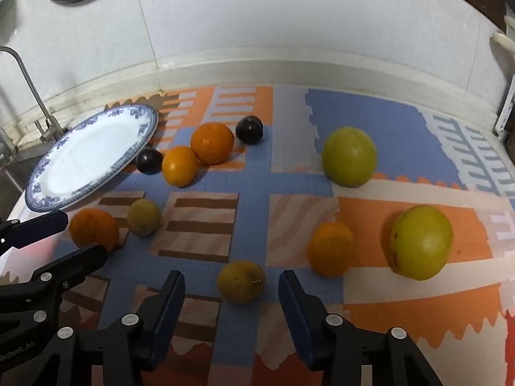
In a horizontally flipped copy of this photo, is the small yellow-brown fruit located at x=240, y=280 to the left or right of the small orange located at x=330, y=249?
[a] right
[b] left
a

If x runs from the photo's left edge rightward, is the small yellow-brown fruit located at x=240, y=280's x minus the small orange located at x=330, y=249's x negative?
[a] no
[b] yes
b

